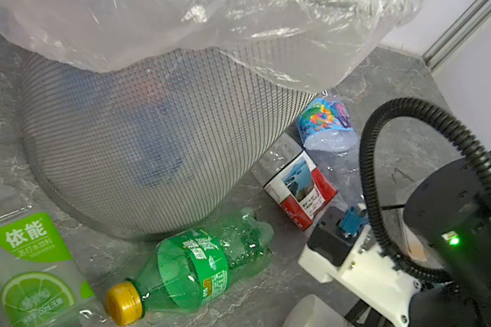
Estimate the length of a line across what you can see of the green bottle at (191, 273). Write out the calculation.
Actual size ≈ 5.8 cm
Edge pixels: (170, 237), (207, 300)
Size in pixels = √((207 − 170)² + (300 − 237)²) = 73 px
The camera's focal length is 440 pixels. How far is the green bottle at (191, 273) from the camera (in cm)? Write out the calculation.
Depth = focal length × actual size ÷ size in pixels = 440 × 5.8 ÷ 73 = 35.0 cm
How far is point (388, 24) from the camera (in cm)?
21.7
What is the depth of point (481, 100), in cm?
82.5
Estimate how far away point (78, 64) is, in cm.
22.6
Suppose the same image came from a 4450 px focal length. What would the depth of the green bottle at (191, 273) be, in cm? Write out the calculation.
Depth = focal length × actual size ÷ size in pixels = 4450 × 5.8 ÷ 73 = 353.6 cm
